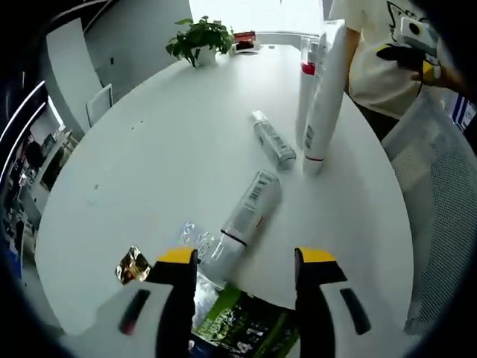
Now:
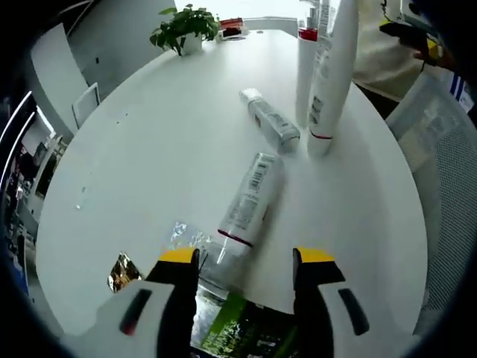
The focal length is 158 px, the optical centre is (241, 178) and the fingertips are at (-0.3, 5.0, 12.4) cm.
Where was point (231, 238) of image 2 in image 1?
[231, 237]
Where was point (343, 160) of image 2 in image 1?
[334, 179]
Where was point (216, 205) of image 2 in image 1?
[220, 211]
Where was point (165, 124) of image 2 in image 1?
[178, 135]
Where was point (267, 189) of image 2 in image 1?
[263, 203]
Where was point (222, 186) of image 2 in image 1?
[226, 196]
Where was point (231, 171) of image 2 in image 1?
[235, 183]
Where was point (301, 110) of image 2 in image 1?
[299, 132]
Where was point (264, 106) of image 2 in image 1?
[269, 128]
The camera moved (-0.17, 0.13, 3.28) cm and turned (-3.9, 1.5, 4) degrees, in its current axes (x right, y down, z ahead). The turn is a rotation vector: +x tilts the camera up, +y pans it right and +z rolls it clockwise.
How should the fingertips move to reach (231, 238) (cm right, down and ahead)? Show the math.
Match in image 1: (231, 237)
Lens distortion: small
Without the rotation = (231, 237) rotated by (3.9, -1.5, -4) degrees = (231, 226)
Parallax in y = 226 - 238 = -12 px
Pixels from centre = 226 - 178 = 48 px
Depth = (focal length * move down - pixels from centre * move ahead) / parallax = (158 * 0.13 - 48 * 3.28) / (-12) = (20.54 - 157.44) / (-12) = -136.9 / (-12) = 11.4 cm
Right of the camera: about -0.8 cm
Down from the camera: about 4.5 cm
From the fingertips = (right, down, depth) - fingertips = (-0.8, 4.5, 11.4) - (-0.3, 5.0, 12.4) = (-0.5, -0.5, -1.0) cm
Between the fingers? yes
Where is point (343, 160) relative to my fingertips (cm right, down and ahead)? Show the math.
Match in image 1: (334, 179)
Lens distortion: too large to triangulate
Depth: about 16.1 cm
Right of the camera: about 12.4 cm
Down from the camera: about -2.2 cm
From the fingertips = (right, down, depth) - fingertips = (12.4, -2.2, 16.1) - (-0.3, 5.0, 12.4) = (12.7, -7.2, 3.7) cm
Between the fingers? no
